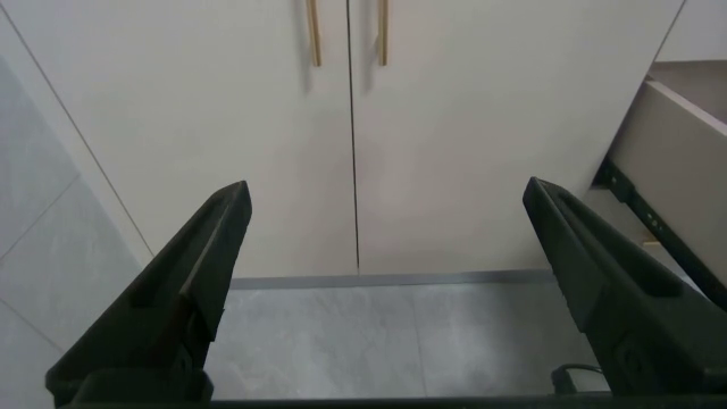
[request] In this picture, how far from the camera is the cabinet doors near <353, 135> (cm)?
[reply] Approximately 56.2 cm.
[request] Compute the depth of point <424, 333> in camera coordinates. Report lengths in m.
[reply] Roughly 0.806 m from the viewpoint.
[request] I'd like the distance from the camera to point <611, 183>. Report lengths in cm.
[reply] The camera is 60.5 cm from point <611, 183>.
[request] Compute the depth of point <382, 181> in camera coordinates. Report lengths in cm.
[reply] Looks like 61.9 cm.
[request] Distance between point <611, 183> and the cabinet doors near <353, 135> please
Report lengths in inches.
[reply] Roughly 17.1 in.
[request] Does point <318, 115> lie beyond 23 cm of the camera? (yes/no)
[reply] yes
